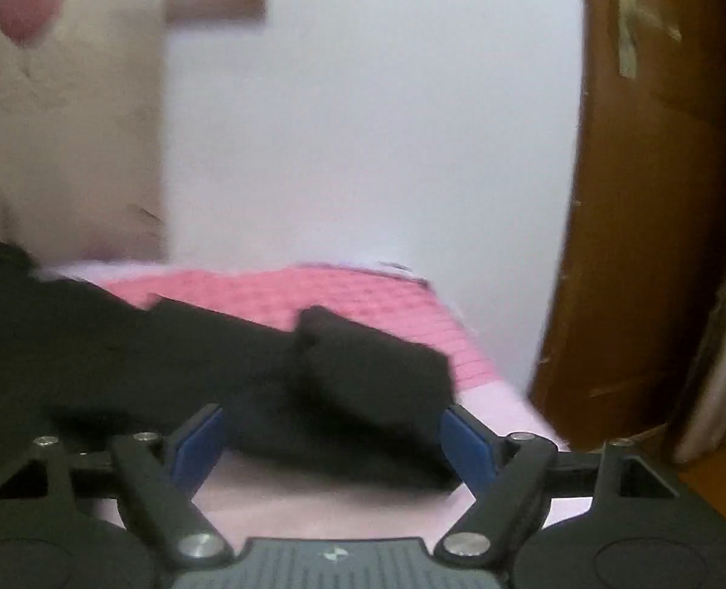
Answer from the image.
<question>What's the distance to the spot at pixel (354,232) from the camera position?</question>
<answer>22.5 inches.</answer>
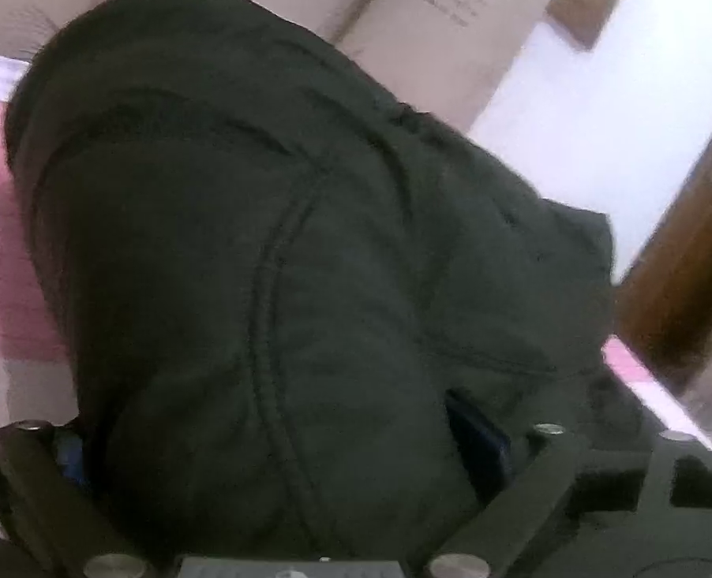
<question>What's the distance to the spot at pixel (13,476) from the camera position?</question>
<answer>2.9 inches.</answer>
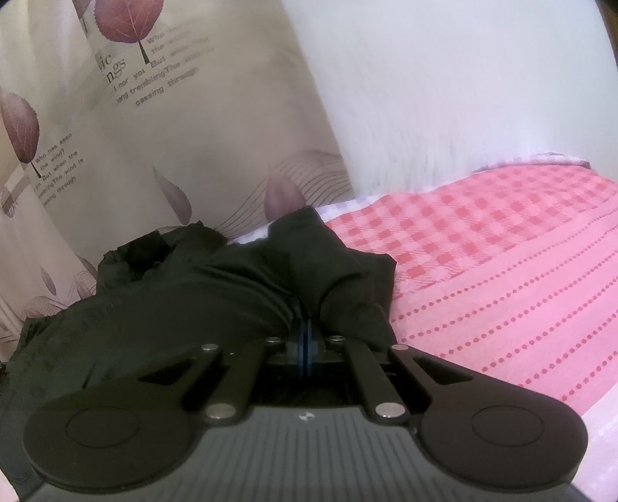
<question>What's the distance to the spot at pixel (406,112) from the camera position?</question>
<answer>12.1 inches.</answer>
